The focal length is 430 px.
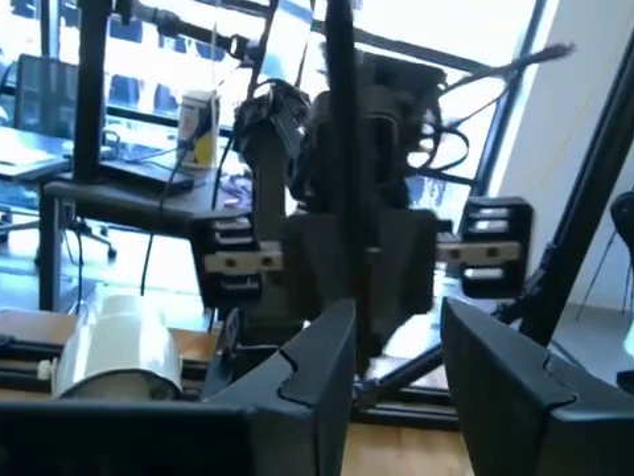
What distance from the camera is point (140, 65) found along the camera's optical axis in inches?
121.65

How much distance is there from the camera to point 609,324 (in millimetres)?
3365

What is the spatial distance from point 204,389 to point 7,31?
3527 millimetres

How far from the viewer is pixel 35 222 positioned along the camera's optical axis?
299.1 centimetres

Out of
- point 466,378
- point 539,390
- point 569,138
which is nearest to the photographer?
point 539,390

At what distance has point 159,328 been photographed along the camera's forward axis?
1.488 feet

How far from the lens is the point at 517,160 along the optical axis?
3015 millimetres

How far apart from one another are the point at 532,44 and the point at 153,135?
2803 millimetres

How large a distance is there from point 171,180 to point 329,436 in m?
0.947

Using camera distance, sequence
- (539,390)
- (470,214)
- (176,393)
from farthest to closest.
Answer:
1. (176,393)
2. (470,214)
3. (539,390)

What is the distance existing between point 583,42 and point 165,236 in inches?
120.94

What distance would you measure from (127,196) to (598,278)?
366.0 cm

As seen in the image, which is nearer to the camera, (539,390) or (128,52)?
(539,390)

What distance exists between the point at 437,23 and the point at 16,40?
295.2 centimetres

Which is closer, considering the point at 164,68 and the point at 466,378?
the point at 466,378

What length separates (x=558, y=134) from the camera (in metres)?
2.908

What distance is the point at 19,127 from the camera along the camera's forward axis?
110.69 inches

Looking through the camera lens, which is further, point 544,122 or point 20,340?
point 544,122

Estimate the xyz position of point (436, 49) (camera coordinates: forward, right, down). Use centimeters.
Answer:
(316.8, 90.4, -141.7)

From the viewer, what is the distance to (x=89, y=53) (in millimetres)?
829

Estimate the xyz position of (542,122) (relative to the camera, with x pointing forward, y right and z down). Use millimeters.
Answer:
(2912, 1593, -816)

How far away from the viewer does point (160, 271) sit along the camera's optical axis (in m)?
2.699

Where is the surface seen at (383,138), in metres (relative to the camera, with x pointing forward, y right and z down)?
(0.221, 0.035, -0.052)
